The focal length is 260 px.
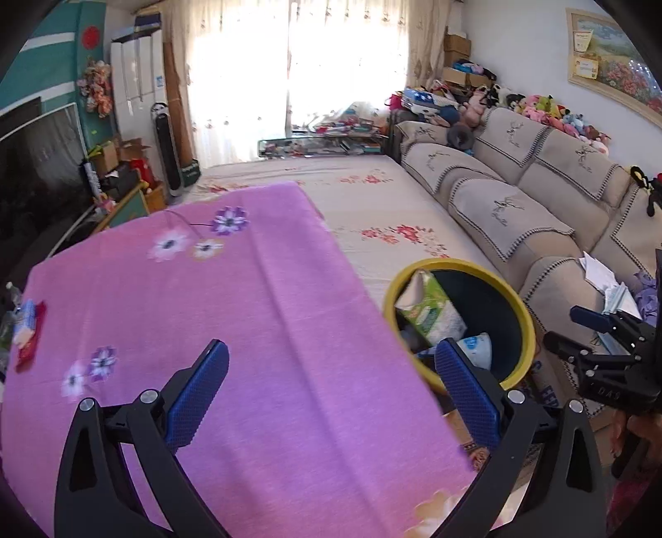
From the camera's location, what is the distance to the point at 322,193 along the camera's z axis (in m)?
1.593

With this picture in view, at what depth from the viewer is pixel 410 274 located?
0.360m

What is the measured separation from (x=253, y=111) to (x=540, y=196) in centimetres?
262.4

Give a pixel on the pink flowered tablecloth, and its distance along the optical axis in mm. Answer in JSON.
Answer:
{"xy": [248, 314], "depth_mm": 239}

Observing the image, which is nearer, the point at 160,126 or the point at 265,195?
the point at 265,195

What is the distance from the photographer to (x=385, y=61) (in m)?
1.925

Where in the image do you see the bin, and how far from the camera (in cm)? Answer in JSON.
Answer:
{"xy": [450, 265], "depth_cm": 37.3}

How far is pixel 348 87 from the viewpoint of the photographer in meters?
2.137

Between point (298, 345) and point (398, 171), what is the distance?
2.038 m

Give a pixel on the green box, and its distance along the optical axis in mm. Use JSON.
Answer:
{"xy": [430, 306], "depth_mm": 359}

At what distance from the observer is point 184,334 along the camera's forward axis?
0.218 m

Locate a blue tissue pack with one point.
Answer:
[27, 331]

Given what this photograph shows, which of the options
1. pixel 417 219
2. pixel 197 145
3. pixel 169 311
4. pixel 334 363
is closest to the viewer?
pixel 334 363

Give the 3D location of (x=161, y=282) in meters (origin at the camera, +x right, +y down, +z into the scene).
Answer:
(-0.207, 0.012, 0.268)

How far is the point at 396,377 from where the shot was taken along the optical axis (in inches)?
7.67

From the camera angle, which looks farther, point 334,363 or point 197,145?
point 197,145

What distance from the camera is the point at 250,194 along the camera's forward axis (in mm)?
381

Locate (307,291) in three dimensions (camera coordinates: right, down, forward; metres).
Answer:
(-0.022, 0.019, 0.263)

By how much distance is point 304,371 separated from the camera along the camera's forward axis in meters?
0.199

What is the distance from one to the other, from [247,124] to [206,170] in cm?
67.7

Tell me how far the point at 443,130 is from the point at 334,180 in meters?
1.064
